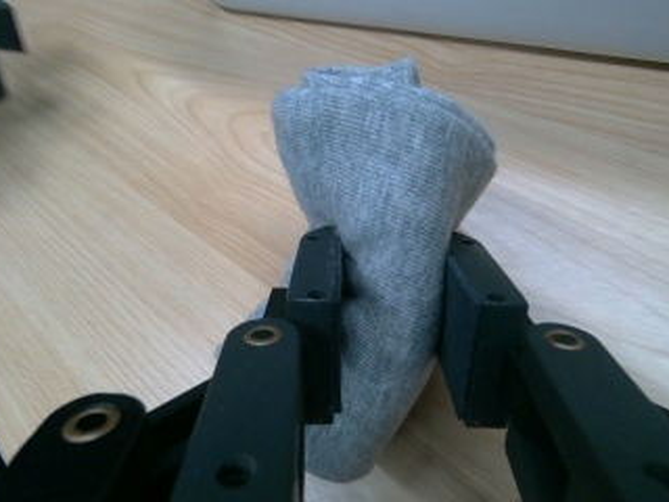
What distance separates the rolled grey sock at [381, 233] from the camera? Answer: 3.1 in
How far apart are the rolled grey sock at [381, 233] and the point at [642, 95] in real space, point to point? Answer: 4.2 in
I want to know how far the point at [486, 268] is from the camera. Answer: 3.1 in
